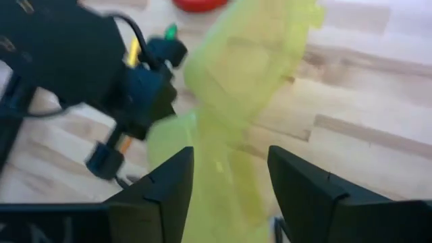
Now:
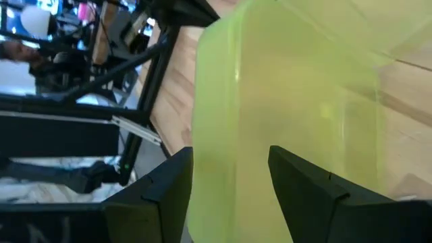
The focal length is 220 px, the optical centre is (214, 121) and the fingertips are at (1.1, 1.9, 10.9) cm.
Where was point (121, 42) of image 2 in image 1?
out of view
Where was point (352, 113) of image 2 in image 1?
[232, 162]
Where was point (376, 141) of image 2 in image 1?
[251, 180]
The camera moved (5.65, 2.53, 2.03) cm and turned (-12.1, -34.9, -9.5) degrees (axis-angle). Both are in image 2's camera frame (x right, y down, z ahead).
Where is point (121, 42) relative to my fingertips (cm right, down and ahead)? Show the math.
Match in image 1: out of view, so can't triangulate
Estimated depth: about 24.8 cm
Right of the camera: about -10.7 cm
Down from the camera: about -9.1 cm
Offset = (right, down, depth) - fingertips = (-10.7, -9.1, 24.8) - (1.1, 1.9, 10.9) = (-11.8, -11.0, 13.9) cm
Would closing now pinch that exact spot? no
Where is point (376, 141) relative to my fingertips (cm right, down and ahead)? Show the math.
Match in image 1: (251, 180)
Lens distortion: small
Corrected for the turn = (251, 180) rotated by (12.1, 34.9, 9.5) degrees = (411, 163)
Shift in x = 411 - 376 = 35 px
Pixels from centre = 411 - 214 = 197 px
Depth = (focal length * move right - pixels from centre * move ahead) / shift = (220 * 5.65 - 197 * 2.03) / 35 = (1243 - 399.91) / 35 = 843.09 / 35 = 24.1 cm
Right of the camera: about 18.0 cm
Down from the camera: about 2.2 cm
Offset = (right, down, depth) - fingertips = (18.0, 2.2, 24.1) - (1.1, 1.9, 10.9) = (16.9, 0.3, 13.2) cm
Would closing now pinch that exact spot? no
